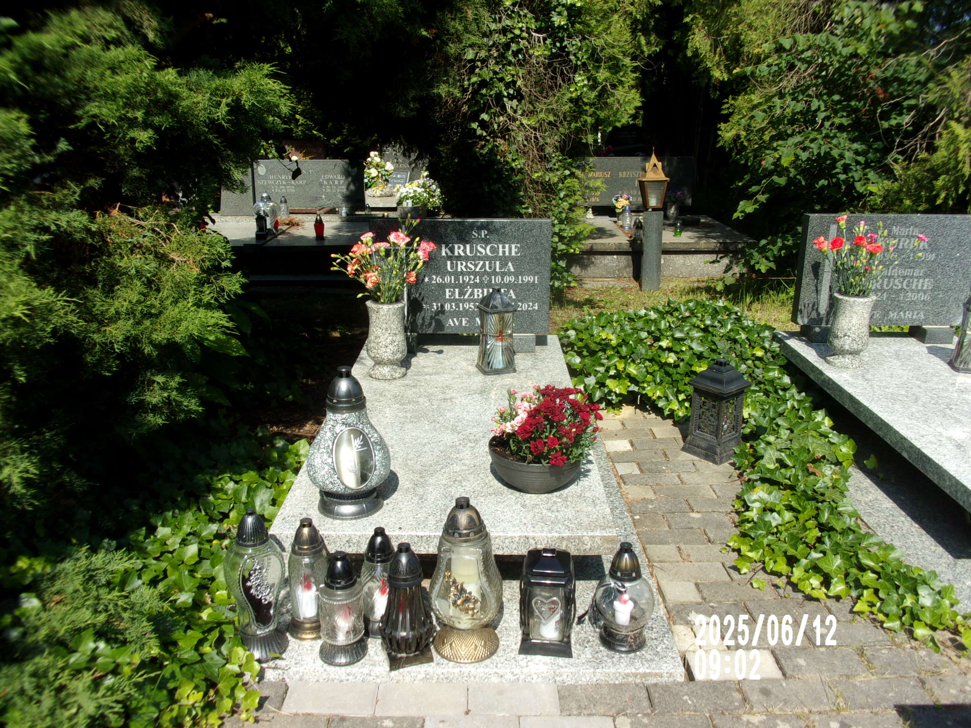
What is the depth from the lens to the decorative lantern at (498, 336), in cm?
283.7
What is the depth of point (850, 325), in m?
2.810
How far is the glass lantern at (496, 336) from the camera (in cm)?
283.7
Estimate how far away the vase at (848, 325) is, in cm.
288.2
